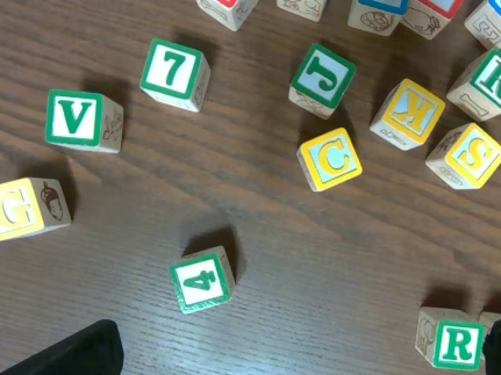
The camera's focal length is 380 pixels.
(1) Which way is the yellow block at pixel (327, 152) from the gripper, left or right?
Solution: Right
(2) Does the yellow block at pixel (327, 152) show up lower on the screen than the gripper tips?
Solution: No
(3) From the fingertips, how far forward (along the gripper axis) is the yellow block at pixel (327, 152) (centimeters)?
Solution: 14.4 cm
